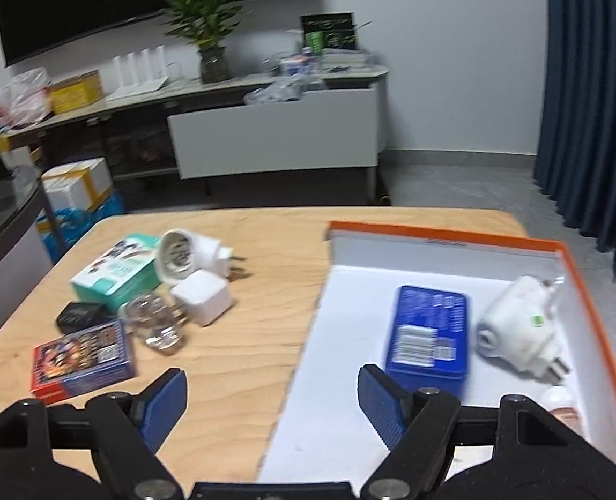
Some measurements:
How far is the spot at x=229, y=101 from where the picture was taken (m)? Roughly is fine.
1.18
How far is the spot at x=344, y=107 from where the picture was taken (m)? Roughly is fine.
1.08
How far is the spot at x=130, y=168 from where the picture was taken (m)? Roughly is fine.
1.34
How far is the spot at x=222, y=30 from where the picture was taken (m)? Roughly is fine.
1.17
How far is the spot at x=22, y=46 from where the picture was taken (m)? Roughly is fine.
1.27
